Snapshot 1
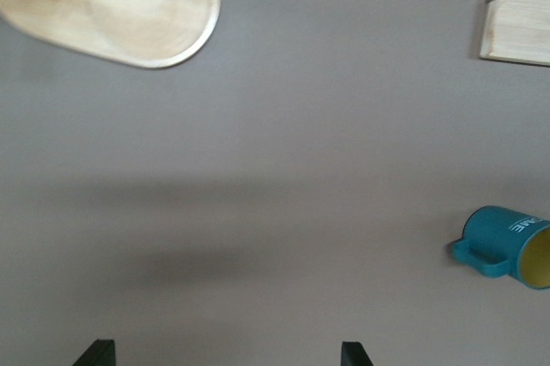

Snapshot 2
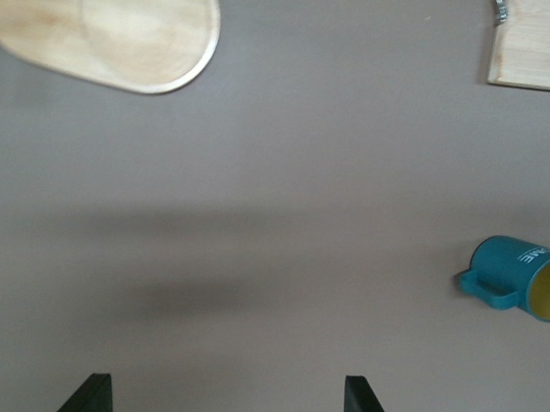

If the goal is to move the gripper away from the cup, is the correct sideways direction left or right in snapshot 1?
left
